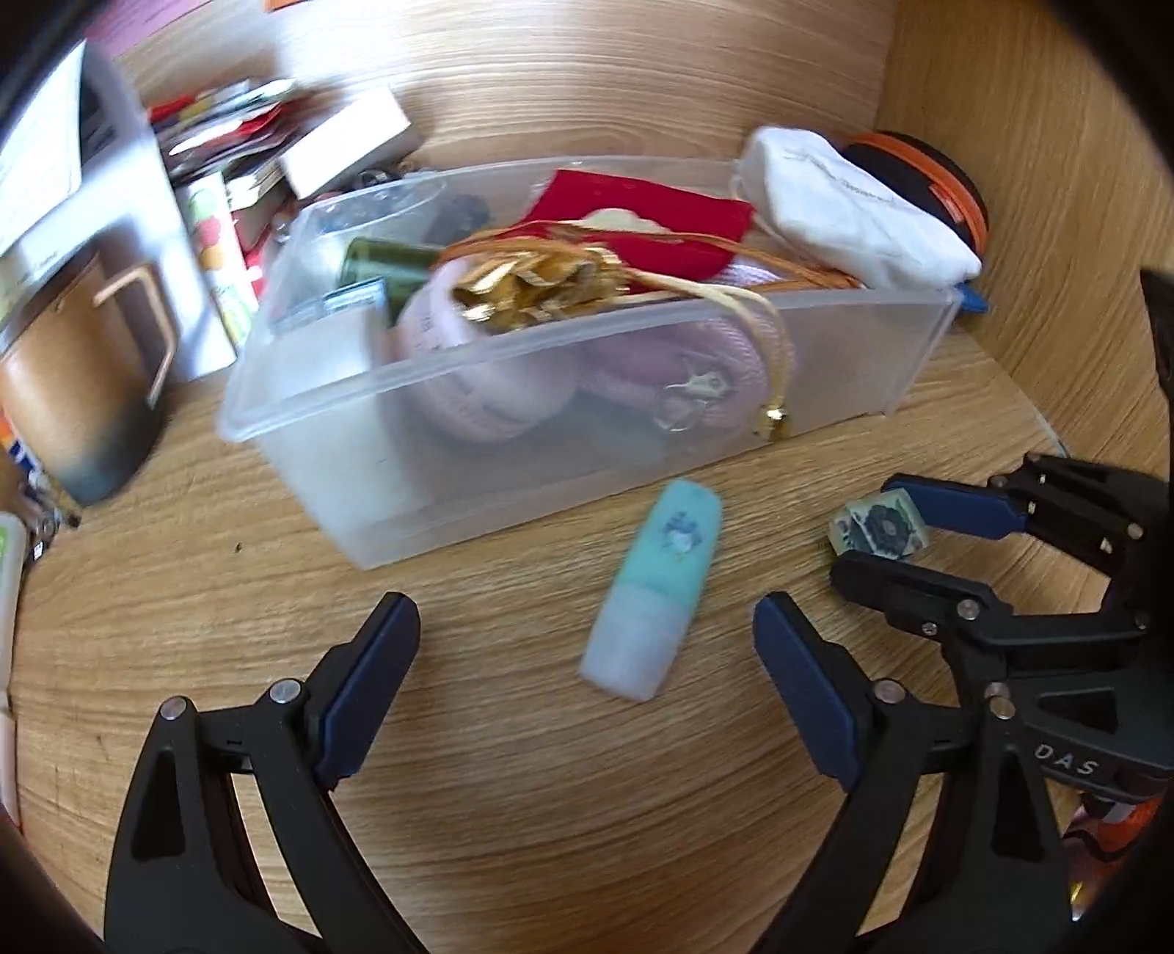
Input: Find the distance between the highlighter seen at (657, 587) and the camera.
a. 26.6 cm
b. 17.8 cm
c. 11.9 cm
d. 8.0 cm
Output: c
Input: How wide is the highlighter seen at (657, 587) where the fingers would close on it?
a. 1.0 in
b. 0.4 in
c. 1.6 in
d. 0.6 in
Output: a
